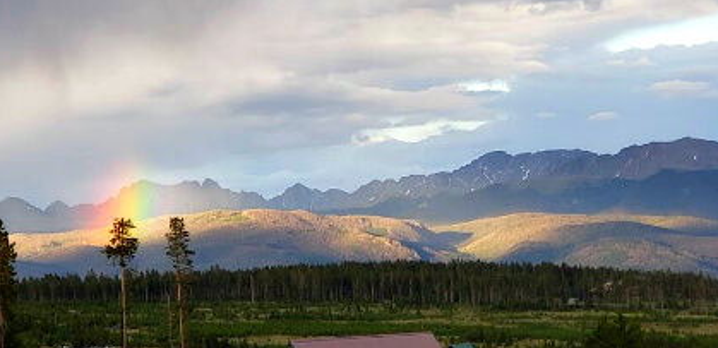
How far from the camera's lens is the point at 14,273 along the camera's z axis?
69.6 meters

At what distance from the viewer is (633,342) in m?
61.1

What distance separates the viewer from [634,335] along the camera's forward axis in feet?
202

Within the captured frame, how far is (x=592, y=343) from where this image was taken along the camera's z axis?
202ft

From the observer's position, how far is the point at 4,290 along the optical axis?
219 ft
